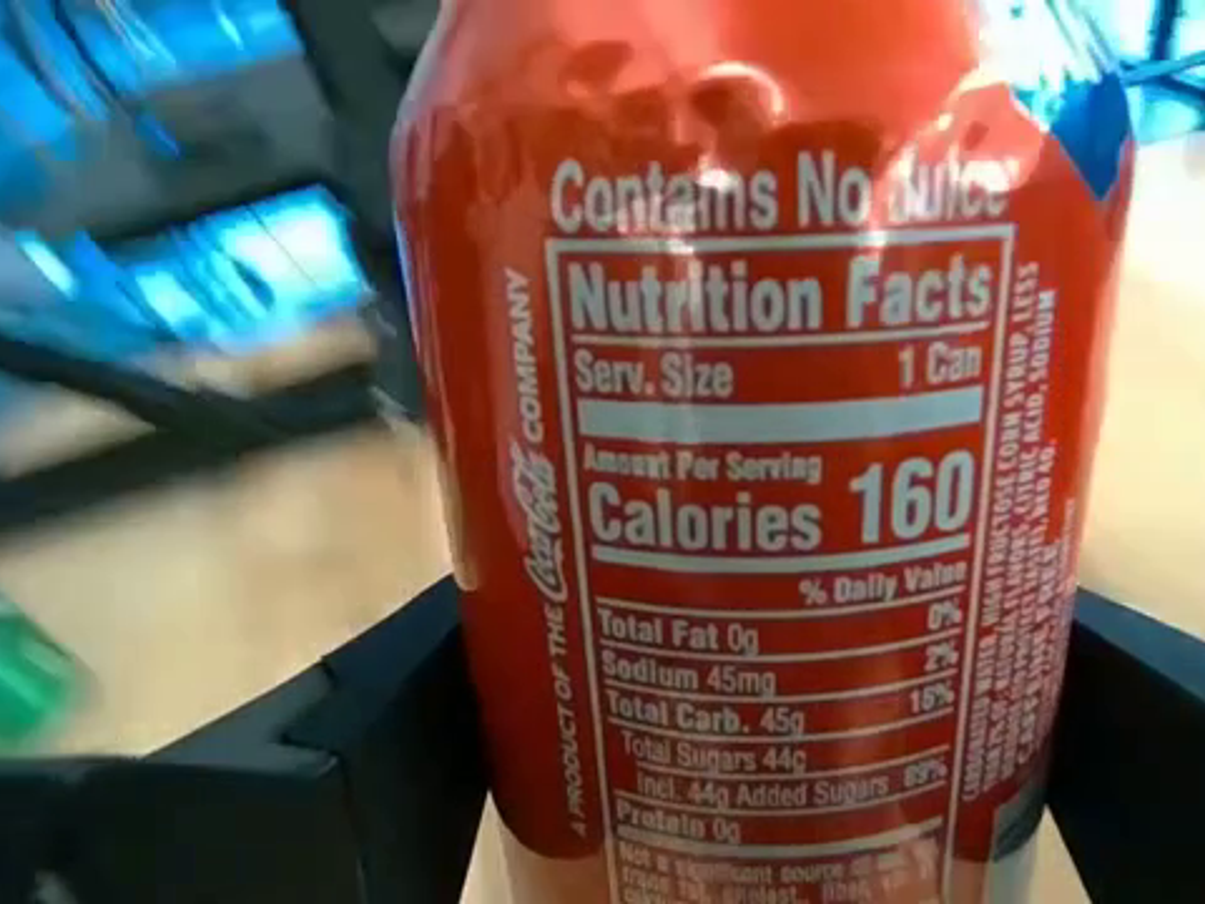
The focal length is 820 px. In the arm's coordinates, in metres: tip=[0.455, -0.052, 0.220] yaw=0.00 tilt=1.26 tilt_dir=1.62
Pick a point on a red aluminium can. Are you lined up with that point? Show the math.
Red aluminium can: pixel (764, 202)
Spot straight below the gripper: (811, 860)
Error right in the image ~ 0.004 m
Error up in the image ~ -0.021 m (measured parallel to the ground, though from here the point appears above the landing spot)
Image right, in the arm's axes = (cos(yaw), sin(yaw)) = (cos(0.00), sin(0.00)) = (1.000, 0.000)
Image up, in the arm's axes = (-sin(yaw), cos(yaw)) = (0.000, 1.000)
Move = error right * image right + error up * image up = 0.004 * (1.000, 0.000) + (-0.021) * (0.000, 1.000) = (0.004, -0.021) m
Target = tip + move = (0.455, -0.052) + (0.004, -0.021) = (0.459, -0.073) m
Length of the move = sqrt(0.004**2 + (-0.021)**2) = 0.021 m
Lined up (within 0.02 m)? 0.021 >= 0.02, so no
